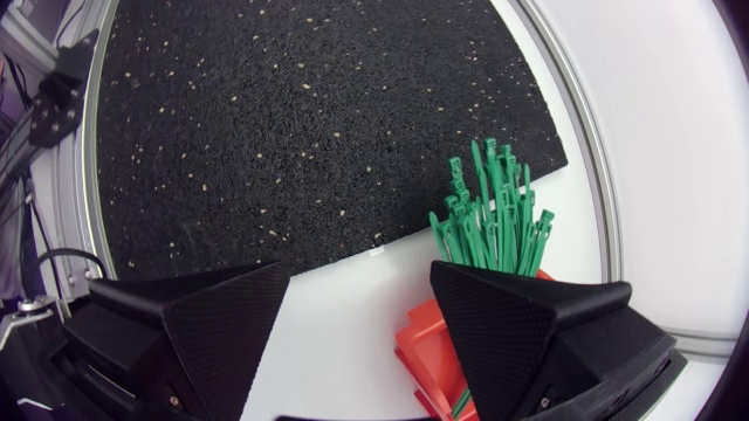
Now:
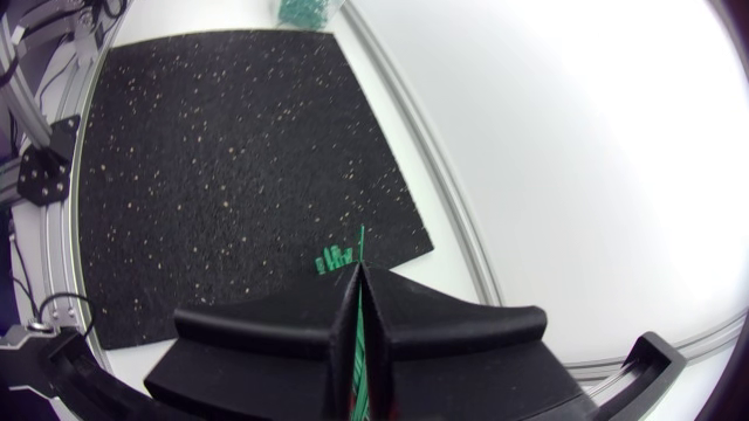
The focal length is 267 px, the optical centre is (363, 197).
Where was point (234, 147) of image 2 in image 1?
[314, 17]
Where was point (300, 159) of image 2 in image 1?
[408, 31]
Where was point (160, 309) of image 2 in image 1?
[207, 251]
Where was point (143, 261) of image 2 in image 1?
[180, 184]
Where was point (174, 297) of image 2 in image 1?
[228, 232]
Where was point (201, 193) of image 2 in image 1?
[268, 75]
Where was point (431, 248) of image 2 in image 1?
[565, 162]
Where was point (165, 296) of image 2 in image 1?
[214, 231]
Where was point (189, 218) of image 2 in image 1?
[249, 111]
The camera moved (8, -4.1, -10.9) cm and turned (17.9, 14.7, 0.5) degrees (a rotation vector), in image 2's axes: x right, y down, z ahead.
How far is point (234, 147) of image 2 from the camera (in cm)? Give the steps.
In image 1: (314, 17)
Lens distortion: too large to triangulate
Estimated depth ≈ 38.4 cm
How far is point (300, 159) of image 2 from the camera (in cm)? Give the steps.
In image 1: (408, 31)
Lens distortion: too large to triangulate
Estimated depth ≈ 42.9 cm
